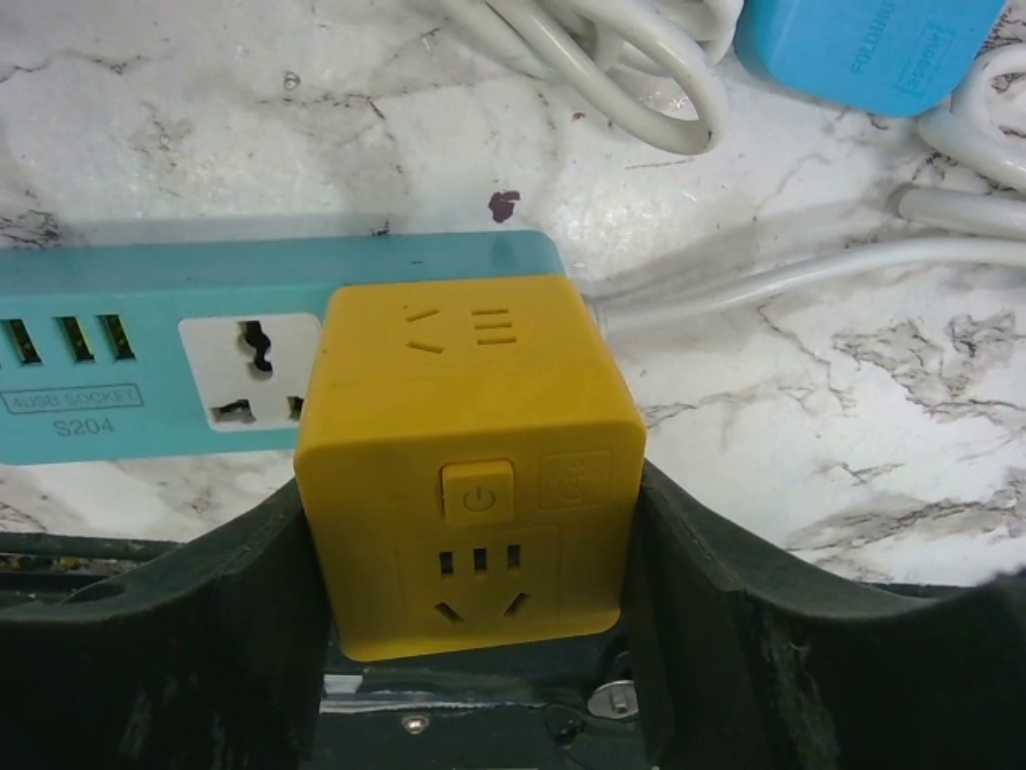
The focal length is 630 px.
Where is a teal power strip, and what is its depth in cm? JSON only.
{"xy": [140, 352], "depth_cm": 15.2}
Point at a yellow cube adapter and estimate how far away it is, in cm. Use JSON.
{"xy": [472, 449], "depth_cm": 10.4}
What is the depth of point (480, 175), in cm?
16.9
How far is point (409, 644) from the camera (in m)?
0.12
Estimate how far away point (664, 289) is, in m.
0.19
